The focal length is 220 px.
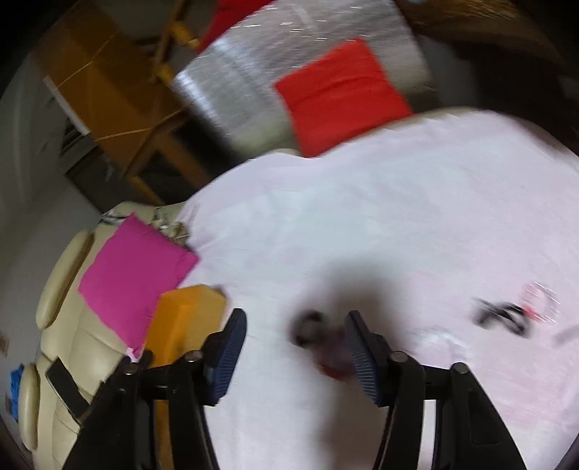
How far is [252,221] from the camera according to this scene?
54.8 centimetres

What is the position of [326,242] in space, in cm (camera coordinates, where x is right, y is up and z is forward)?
(5.2, 1.9, 33.9)

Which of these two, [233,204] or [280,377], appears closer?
[280,377]

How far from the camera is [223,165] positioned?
989 millimetres

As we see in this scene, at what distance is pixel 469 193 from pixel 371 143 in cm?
29.4

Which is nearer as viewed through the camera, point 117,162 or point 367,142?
point 367,142

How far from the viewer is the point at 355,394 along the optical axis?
182 millimetres

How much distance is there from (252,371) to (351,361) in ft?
0.47

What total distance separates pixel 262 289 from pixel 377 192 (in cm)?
25.0

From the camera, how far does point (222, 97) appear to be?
757 millimetres

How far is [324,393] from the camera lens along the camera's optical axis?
201 mm

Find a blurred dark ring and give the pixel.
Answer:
[308,327]

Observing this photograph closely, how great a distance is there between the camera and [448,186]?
259mm

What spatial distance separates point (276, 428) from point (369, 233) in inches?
11.09

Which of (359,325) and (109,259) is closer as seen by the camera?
(359,325)

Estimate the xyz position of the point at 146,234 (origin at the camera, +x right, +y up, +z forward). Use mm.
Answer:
(-485, 67, 619)

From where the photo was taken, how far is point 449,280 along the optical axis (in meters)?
0.19

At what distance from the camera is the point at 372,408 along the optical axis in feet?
0.54
